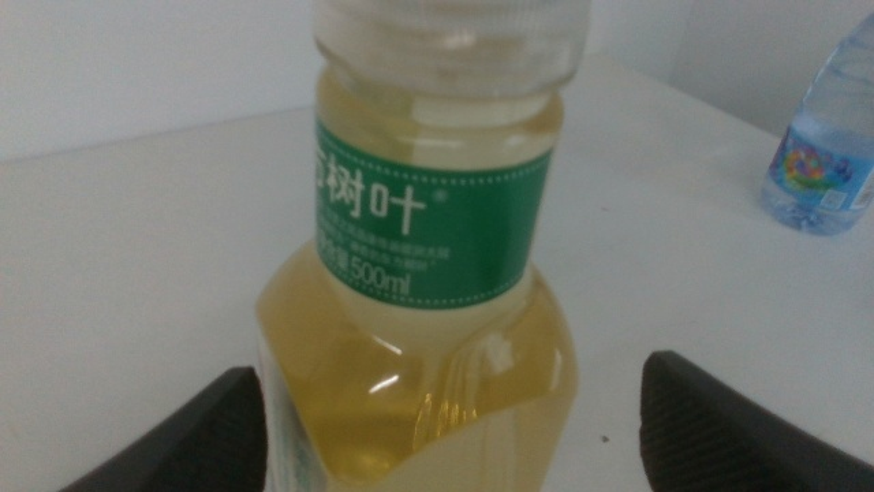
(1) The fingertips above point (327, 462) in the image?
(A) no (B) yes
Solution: B
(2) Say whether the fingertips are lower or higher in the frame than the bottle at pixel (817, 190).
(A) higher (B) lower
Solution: B
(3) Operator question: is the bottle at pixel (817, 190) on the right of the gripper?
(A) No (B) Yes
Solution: B
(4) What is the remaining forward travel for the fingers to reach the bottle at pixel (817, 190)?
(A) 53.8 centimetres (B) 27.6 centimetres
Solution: B
